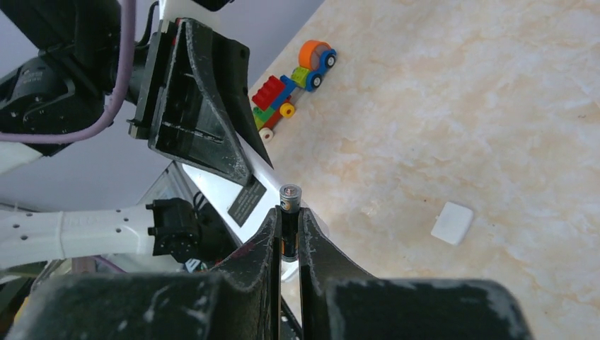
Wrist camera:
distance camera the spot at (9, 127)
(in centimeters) 25.6 cm
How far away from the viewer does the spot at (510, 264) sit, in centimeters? 33.6 cm
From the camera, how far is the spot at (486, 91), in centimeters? 42.2 cm
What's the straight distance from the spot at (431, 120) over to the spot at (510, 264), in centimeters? 21.5 cm
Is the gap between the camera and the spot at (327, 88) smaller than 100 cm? yes
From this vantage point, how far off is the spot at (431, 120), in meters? 0.450 m
